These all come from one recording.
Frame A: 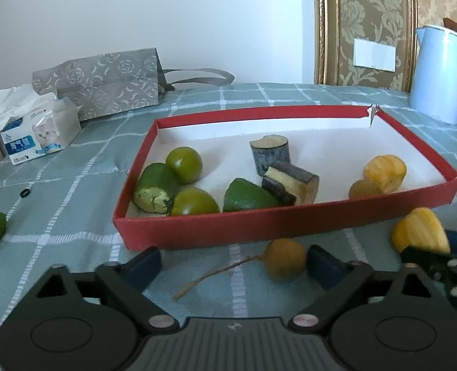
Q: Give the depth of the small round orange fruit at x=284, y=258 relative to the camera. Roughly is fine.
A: 14 cm
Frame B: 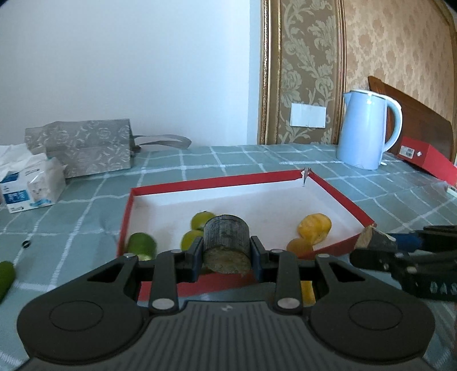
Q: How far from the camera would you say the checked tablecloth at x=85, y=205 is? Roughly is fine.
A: 32 cm
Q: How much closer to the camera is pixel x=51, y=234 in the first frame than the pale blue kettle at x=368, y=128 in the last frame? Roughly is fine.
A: 33 cm
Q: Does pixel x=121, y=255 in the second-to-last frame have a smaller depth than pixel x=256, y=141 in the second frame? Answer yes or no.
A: yes
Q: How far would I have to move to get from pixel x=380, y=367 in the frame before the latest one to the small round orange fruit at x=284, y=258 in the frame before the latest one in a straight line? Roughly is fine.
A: 10 cm
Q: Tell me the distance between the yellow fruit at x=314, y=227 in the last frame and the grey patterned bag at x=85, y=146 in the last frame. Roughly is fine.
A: 49 cm
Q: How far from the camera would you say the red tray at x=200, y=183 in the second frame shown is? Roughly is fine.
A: 35 cm
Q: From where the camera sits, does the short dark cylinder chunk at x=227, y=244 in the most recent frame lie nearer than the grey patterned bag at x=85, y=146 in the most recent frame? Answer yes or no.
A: yes
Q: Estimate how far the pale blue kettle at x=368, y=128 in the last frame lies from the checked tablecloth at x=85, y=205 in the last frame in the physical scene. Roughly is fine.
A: 73 cm
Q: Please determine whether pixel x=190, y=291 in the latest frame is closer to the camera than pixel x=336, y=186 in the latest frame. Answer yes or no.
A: yes
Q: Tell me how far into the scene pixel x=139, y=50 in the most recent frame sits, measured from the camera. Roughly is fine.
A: 59 cm
